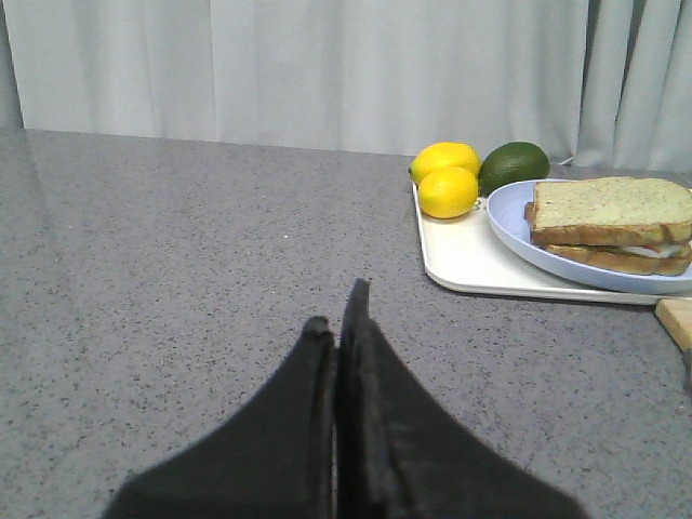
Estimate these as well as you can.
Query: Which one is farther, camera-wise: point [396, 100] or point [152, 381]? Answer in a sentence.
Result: The more distant is point [396, 100].
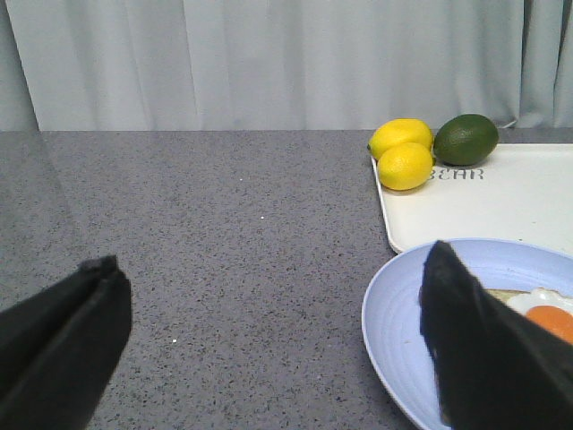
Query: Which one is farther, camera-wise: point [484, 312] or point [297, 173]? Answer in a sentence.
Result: The more distant is point [297, 173].
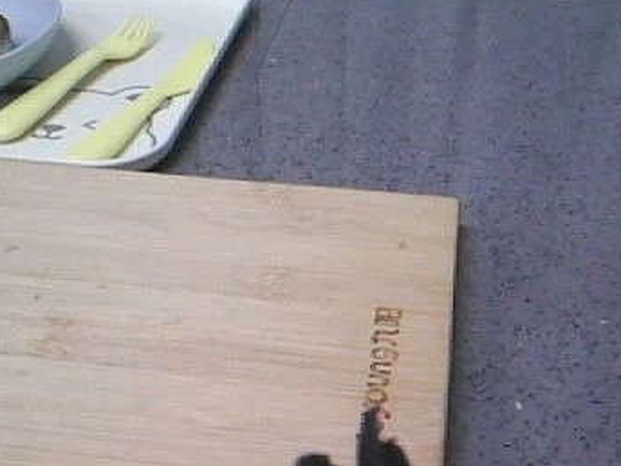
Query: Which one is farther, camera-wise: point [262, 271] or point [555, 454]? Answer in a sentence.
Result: The more distant is point [262, 271].
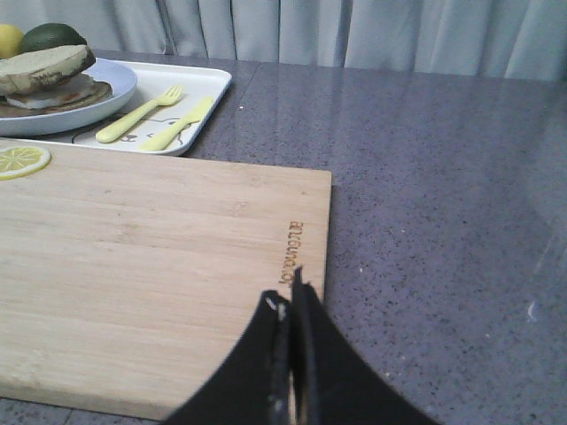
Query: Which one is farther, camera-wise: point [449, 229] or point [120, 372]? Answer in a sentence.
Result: The more distant is point [449, 229].
